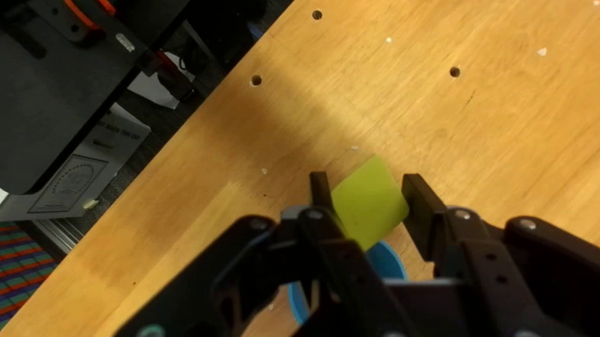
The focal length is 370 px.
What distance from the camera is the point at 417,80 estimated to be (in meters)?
0.327

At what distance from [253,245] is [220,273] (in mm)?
15

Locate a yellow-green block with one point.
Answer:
[371, 201]

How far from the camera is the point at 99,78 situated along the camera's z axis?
341 millimetres

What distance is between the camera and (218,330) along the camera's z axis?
8.2 cm

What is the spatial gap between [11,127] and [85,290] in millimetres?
164

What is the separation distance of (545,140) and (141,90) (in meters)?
0.990

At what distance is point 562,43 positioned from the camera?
32.1 cm

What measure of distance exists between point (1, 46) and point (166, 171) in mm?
199

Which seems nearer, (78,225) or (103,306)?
(103,306)

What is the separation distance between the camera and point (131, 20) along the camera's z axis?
13.65 inches

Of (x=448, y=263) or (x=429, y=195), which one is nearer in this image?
(x=448, y=263)

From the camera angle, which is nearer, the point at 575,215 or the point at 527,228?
the point at 527,228

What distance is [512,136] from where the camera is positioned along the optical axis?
315 mm

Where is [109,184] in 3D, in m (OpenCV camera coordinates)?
(-0.537, 0.045, 1.062)

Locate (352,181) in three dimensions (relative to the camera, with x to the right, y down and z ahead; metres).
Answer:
(0.024, 0.006, 0.169)

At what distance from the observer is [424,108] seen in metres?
0.323

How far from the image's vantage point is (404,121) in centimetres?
32.3
